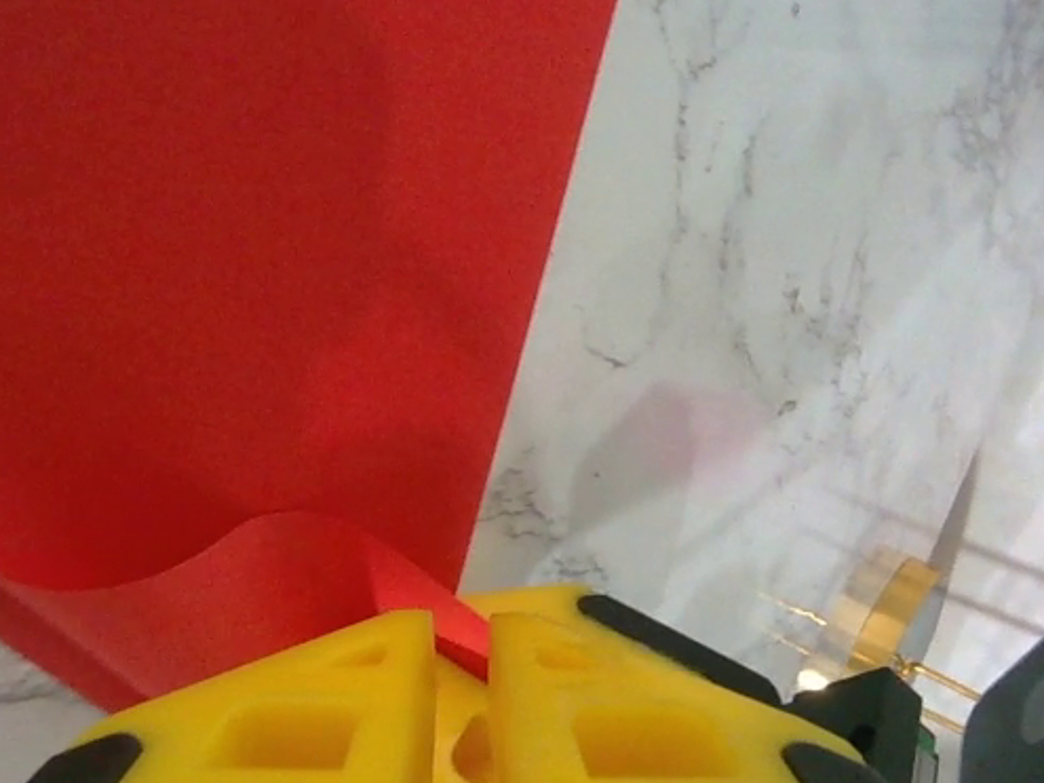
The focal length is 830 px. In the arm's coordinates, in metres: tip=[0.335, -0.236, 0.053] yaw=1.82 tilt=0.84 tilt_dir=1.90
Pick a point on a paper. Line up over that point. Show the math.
Paper: pixel (249, 212)
Where the gripper would land: (253, 514)
Gap right in the picture ≈ 0.005 m
Gap up in the picture ≈ 0.043 m
Picture right, in the arm's axes = (cos(yaw), sin(yaw)) = (cos(1.82), sin(1.82)) = (-0.247, 0.969)
Picture up, in the arm's axes = (-sin(yaw), cos(yaw)) = (-0.969, -0.247)
Move = gap right × picture right + gap up × picture up = 0.005 × (-0.247, 0.969) + 0.043 × (-0.969, -0.247) = (-0.043, -0.006) m
Target = tip + move = (0.335, -0.236) + (-0.043, -0.006) = (0.292, -0.242) m
Distance to move = √((-0.043)² + (-0.006)²) = 0.043 m
Lined up before moving (within 0.02 m)? 0.043 ≥ 0.02, so no
